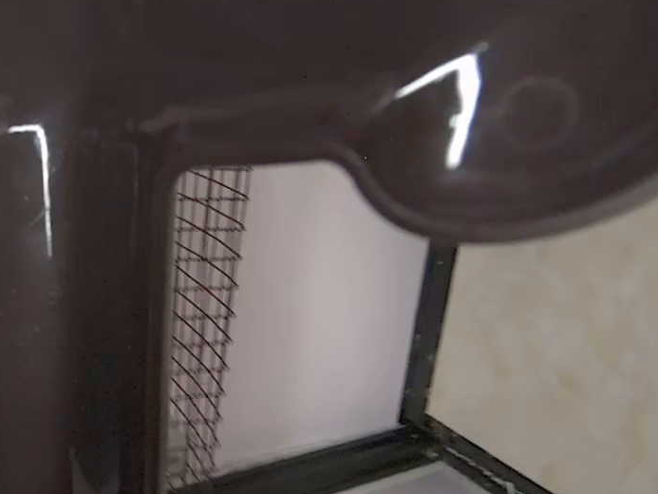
Along the camera's viewing axis, point (507,334) is 596 millimetres out.
In camera coordinates, point (443,308) has a depth of 644 millimetres.
The distance from the camera to point (457,421) is 638 millimetres.
The vector from point (457,421) to point (211,373) has a length of 239 millimetres.
Point (279,399) has a depth from the camera of 590 millimetres.
In camera coordinates, point (211,373) has a depth of 531 millimetres.
Looking through the camera, point (460,338) is about 633 millimetres away.
The distance between the lens and point (458,323) is 634 millimetres.
